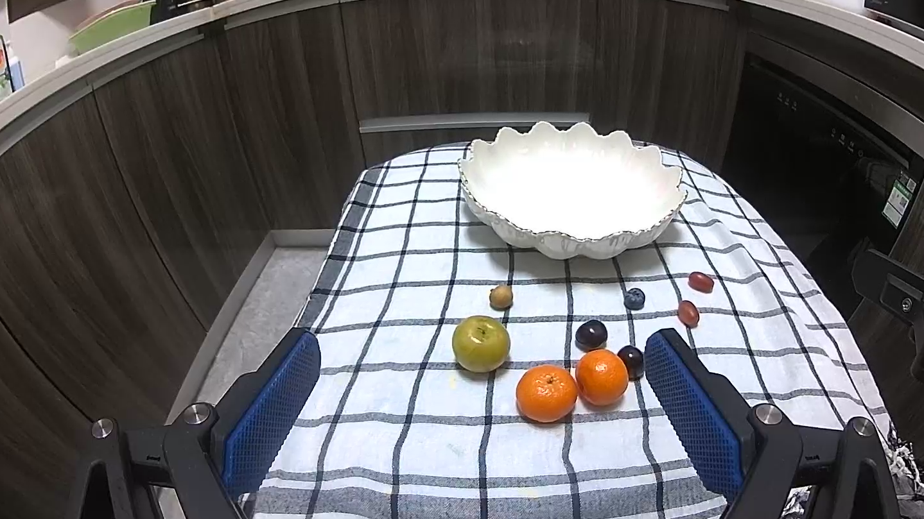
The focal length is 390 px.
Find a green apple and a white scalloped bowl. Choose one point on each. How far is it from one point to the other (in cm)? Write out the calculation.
Green apple: at (481, 342), depth ≈ 29.7 cm
White scalloped bowl: at (574, 194), depth ≈ 54.1 cm
Difference across the image ≈ 18.5 cm
Depth difference = 54.1 − 29.7 = 24.4 cm
Distance = √(difference across the image² + depth difference²) = √(18.5² + 24.4²) = 30.6 cm
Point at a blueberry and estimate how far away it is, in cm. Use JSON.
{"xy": [633, 297], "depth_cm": 36.4}
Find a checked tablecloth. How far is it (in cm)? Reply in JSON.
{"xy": [423, 457], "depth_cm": 25.1}
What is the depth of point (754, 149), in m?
0.80
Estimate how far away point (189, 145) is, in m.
0.75
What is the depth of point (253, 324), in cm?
94.2
